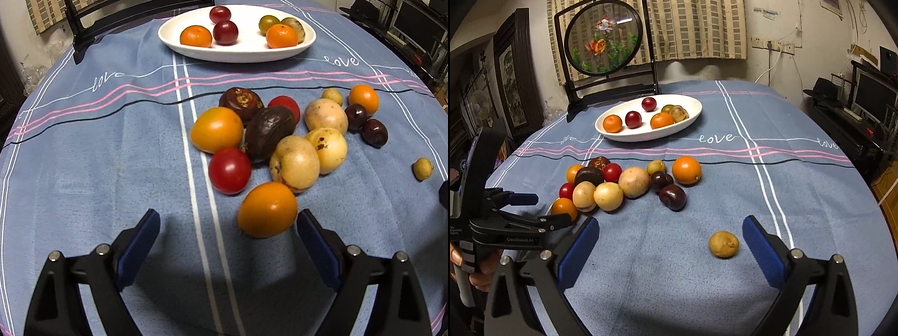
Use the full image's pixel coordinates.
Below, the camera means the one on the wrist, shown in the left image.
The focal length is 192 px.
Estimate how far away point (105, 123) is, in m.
0.182
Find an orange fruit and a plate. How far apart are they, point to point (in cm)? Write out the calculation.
Orange fruit: at (267, 210), depth ≈ 10.4 cm
Plate: at (237, 54), depth ≈ 19.1 cm
Offset across the image ≈ 14.6 cm
Depth offset = 19.1 - 10.4 = 8.7 cm
Straight-line distance = √(offset across the image² + depth offset²) = √(14.6² + 8.7²) = 17.0 cm
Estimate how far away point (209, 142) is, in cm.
14.1
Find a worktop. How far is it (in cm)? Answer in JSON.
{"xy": [87, 163], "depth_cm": 15.4}
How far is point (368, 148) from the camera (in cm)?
15.9
